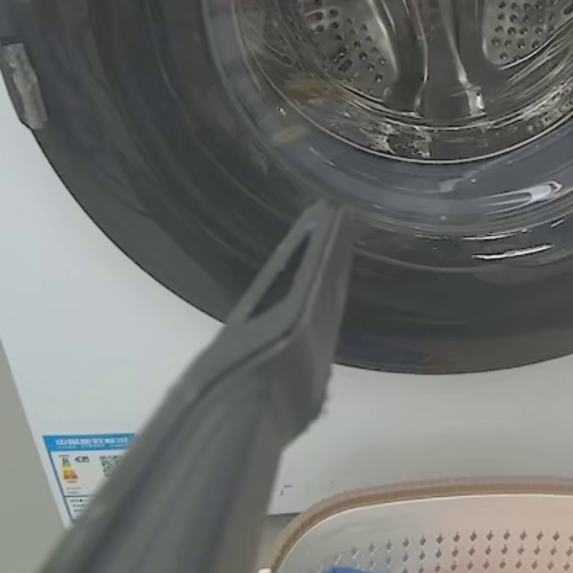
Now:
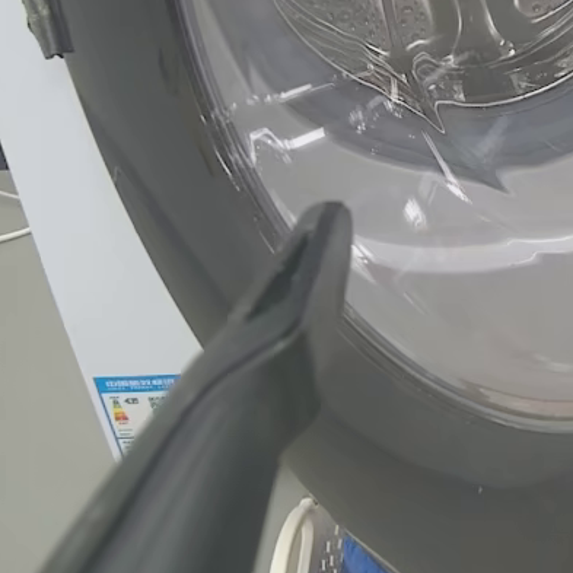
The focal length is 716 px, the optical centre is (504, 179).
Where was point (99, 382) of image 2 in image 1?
[49, 440]
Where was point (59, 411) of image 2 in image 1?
[3, 461]
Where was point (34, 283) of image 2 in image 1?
out of view
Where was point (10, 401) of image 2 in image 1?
out of view
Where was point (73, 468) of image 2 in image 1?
[17, 522]
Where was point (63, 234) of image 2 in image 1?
[18, 289]
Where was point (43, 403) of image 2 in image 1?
out of view
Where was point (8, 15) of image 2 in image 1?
out of view
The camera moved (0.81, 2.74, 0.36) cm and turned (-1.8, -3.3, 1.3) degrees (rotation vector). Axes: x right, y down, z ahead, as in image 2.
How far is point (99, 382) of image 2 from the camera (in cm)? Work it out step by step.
Match in image 1: (49, 440)
Lens distortion: too large to triangulate
Depth ≈ 55.4 cm
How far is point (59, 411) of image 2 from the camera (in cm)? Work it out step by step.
Match in image 1: (3, 461)
Lens distortion: too large to triangulate
Depth ≈ 70.3 cm
